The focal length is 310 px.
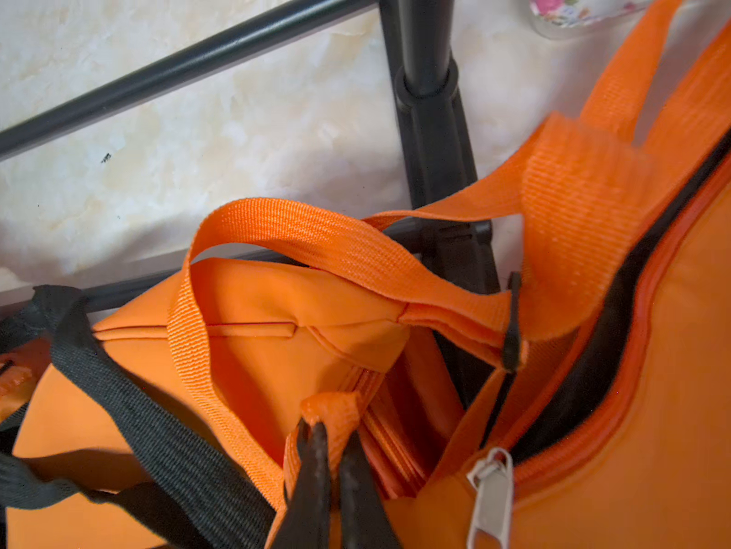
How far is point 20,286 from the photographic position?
272 mm

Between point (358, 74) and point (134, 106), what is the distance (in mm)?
215

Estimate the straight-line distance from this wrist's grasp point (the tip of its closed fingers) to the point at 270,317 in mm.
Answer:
52

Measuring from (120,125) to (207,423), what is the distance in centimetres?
28.3

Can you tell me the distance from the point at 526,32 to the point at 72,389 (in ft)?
1.07

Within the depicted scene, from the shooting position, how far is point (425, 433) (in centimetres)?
15.2

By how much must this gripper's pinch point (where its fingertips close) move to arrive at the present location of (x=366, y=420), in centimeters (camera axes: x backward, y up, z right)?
(-4.5, -1.4, 0.9)

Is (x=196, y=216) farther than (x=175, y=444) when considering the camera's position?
Yes

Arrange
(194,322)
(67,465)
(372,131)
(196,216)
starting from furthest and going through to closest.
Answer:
(196,216) > (372,131) > (67,465) > (194,322)

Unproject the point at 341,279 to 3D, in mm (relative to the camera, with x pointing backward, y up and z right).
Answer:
(-124, -2, -10)

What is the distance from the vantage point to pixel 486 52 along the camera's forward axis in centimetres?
20.6

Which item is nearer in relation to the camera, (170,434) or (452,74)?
(170,434)

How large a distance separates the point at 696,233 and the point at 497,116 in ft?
0.37

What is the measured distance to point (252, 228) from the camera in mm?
137

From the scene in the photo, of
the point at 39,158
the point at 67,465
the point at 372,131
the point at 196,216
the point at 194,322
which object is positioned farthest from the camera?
the point at 39,158

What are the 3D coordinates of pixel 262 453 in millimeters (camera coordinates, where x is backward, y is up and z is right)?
(-122, -67, -42)

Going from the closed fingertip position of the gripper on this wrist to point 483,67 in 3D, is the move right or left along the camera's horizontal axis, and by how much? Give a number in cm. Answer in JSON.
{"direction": "right", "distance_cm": 8.5}

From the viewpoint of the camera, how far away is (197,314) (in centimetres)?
11.6

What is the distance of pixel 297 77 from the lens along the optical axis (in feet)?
0.76

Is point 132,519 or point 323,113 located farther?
point 323,113

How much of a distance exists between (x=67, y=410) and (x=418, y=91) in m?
0.25

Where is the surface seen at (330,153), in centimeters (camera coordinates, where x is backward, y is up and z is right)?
(-22.3, 8.4, -2.8)

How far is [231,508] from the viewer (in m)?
0.13

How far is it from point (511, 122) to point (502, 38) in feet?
0.18

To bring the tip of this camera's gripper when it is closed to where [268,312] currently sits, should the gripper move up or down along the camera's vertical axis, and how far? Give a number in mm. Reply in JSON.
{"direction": "up", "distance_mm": 33}

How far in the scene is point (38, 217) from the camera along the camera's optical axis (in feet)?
0.90

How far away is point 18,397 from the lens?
0.573 ft
